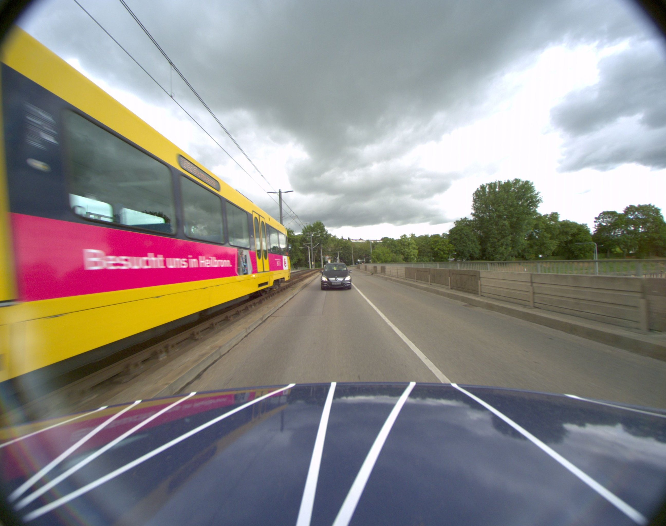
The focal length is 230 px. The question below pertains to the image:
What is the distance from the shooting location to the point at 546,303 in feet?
18.2

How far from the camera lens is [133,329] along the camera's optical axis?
116 inches

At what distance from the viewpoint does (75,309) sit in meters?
2.26

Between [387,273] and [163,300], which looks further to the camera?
[387,273]

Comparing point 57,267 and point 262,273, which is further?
point 262,273

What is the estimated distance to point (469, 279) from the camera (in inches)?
341

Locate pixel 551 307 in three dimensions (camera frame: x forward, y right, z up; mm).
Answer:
(5392, 5013, -959)

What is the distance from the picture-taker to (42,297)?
2014 mm

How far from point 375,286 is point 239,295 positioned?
11.9 m

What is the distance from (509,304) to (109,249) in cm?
872

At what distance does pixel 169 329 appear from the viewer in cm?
360

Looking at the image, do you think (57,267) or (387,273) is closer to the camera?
(57,267)

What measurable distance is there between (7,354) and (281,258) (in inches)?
373

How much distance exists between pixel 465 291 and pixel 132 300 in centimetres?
973

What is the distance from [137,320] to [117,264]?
0.75 meters

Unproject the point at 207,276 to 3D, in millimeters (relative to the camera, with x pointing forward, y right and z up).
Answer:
(4637, -2516, -209)

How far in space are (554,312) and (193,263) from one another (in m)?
7.74

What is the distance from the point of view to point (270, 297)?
10.7 meters

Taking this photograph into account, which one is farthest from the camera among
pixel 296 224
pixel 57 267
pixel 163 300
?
pixel 296 224

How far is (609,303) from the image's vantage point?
168 inches

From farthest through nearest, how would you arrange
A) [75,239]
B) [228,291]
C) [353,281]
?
[353,281]
[228,291]
[75,239]

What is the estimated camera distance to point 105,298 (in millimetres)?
2573

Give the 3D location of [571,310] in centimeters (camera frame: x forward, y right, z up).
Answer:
(496, 504, -96)
